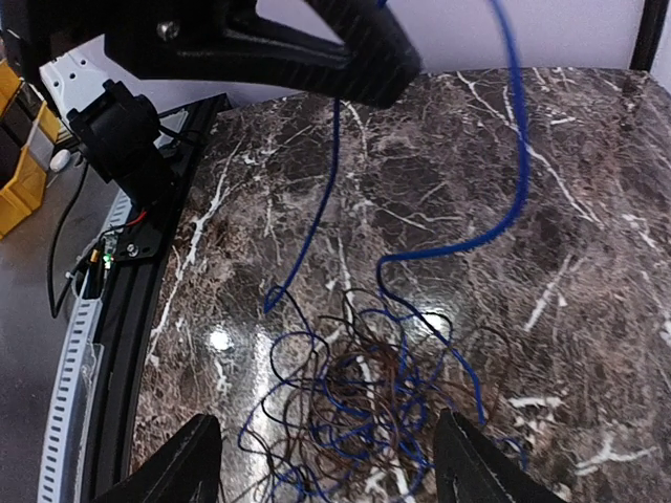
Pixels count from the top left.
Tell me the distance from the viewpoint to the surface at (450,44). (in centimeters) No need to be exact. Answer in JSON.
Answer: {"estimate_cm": 44}
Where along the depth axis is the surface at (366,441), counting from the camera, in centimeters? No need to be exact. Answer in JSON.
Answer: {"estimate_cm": 22}
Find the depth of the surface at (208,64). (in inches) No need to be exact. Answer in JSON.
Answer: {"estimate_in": 3}
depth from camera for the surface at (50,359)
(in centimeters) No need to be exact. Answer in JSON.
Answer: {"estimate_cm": 31}
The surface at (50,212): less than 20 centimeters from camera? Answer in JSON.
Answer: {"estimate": false}
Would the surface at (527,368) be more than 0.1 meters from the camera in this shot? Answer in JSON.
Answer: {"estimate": true}
